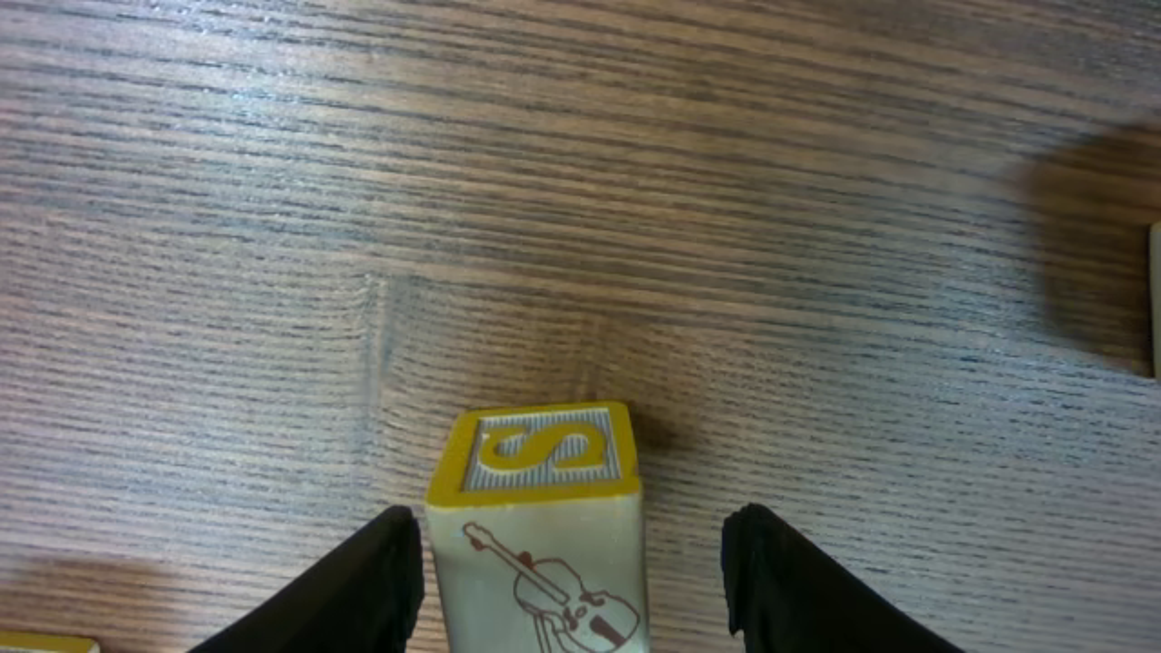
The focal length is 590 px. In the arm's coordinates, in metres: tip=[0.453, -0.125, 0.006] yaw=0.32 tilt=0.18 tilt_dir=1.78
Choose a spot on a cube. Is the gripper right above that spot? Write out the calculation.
Cube: pixel (534, 492)
Going straight down, the gripper lands at: (576, 536)
Offset right in the picture: about -0.006 m
Offset up in the picture: about 0.016 m
Picture right, in the arm's axes = (cos(yaw), sin(yaw)) = (cos(0.32), sin(0.32)) = (0.949, 0.315)
Picture up, in the arm's axes = (-sin(yaw), cos(yaw)) = (-0.315, 0.949)
Move = offset right * picture right + offset up * picture up = -0.006 * (0.949, 0.315) + 0.016 * (-0.315, 0.949) = (-0.011, 0.013) m
Goal = tip + move = (0.453, -0.125) + (-0.011, 0.013) = (0.442, -0.112) m
Distance to move = sqrt((-0.011)^2 + 0.013^2) = 0.017 m
Lined up (within 0.02 m)? 0.017 < 0.02, so yes
